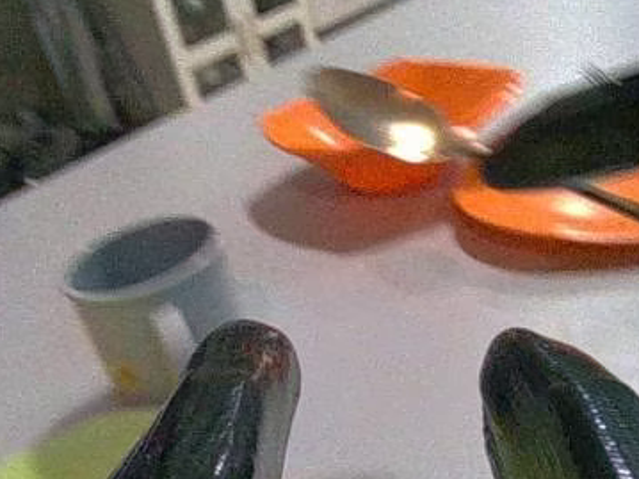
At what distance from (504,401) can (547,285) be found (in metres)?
0.31

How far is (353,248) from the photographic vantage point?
474 millimetres

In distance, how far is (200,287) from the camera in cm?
33.3

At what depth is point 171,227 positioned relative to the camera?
15.09 inches

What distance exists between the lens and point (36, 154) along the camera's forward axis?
3.112 ft

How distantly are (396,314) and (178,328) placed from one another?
0.13 metres

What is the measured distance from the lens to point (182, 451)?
0.07 m

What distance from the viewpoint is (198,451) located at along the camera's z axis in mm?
67

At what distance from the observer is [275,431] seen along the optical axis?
84mm

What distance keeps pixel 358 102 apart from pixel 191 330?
0.13 metres

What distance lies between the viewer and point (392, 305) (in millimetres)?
405

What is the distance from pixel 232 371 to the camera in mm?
81

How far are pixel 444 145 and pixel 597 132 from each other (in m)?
0.06

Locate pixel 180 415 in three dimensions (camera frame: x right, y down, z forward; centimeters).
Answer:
(-1.4, 1.8, 7.3)

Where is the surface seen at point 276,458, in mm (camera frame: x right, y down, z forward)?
(-5, 26, 84)

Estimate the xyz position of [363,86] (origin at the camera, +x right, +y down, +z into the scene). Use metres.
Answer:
(0.018, -0.061, 0.298)
